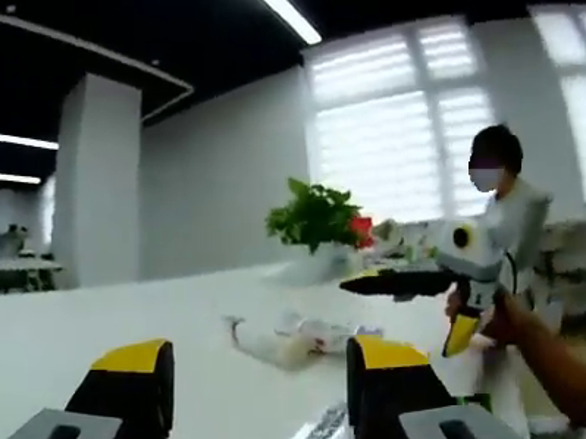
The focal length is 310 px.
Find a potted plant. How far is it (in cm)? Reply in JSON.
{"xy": [316, 222], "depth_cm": 108.2}
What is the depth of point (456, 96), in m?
2.09
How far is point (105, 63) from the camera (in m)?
2.83
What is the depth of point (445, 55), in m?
2.13
